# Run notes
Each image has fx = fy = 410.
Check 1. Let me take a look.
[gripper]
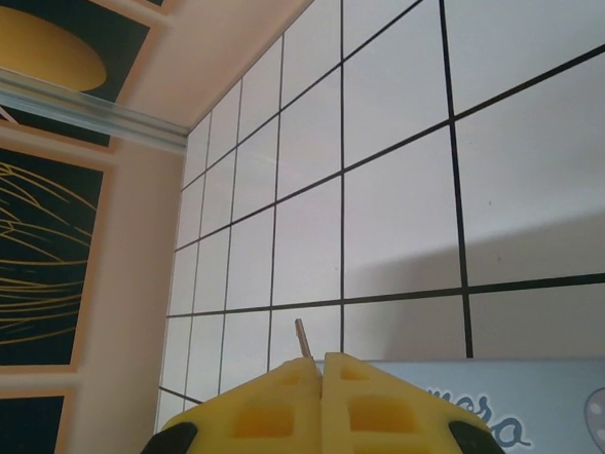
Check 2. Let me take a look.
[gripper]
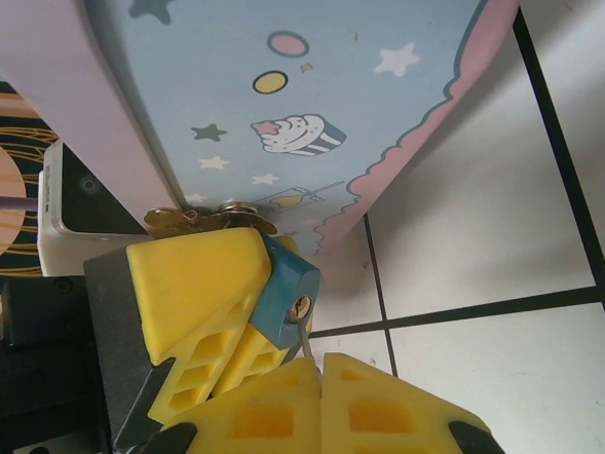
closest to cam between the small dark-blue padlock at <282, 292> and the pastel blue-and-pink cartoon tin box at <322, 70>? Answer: pastel blue-and-pink cartoon tin box
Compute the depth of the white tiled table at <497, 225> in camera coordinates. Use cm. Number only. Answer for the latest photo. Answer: 12.3
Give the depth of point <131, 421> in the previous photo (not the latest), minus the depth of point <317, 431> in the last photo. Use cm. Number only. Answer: 55.5
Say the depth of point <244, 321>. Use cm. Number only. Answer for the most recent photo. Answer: 11.2
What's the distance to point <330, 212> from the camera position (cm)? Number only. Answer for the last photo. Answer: 13.0
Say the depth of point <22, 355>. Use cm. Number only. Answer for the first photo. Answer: 56.7
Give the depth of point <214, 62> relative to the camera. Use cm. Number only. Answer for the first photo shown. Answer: 55.9
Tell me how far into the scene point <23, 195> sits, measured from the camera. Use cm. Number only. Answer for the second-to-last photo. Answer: 60.8
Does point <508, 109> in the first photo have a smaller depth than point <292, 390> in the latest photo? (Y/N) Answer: N
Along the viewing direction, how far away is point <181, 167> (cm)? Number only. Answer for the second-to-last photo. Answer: 75.0
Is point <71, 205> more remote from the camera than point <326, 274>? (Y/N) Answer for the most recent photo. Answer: N
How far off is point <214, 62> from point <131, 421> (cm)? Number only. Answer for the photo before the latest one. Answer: 54.4
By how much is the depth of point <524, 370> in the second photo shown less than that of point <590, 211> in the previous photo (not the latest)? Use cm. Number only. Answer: 5.2
